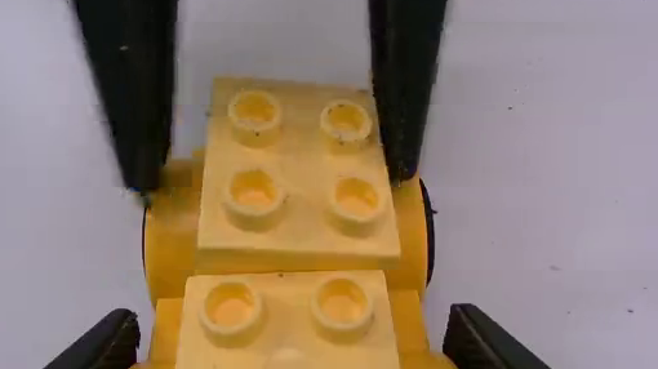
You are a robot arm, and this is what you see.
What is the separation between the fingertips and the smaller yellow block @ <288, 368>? around 2.8 centimeters
